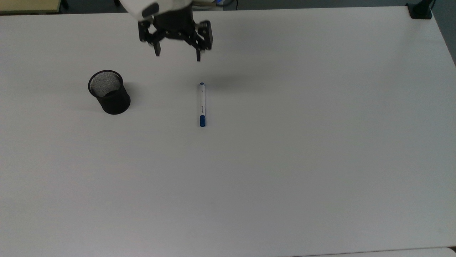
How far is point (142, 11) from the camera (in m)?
0.518
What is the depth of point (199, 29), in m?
0.630
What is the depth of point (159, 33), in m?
0.638
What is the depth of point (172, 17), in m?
0.571
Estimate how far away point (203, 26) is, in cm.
62.1
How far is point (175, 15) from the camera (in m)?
0.568
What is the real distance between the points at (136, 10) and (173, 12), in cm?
7.3
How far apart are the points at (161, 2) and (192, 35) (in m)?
0.140
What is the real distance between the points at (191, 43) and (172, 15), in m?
0.093
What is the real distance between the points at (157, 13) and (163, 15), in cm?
1.1
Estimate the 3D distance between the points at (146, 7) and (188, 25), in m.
0.114
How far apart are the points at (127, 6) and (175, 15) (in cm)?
8.7
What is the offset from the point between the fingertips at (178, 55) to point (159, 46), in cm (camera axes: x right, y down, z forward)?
-4.1, -1.7, -0.9
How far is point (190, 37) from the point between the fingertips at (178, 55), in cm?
6.8
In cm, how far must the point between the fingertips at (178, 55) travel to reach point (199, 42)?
6.9
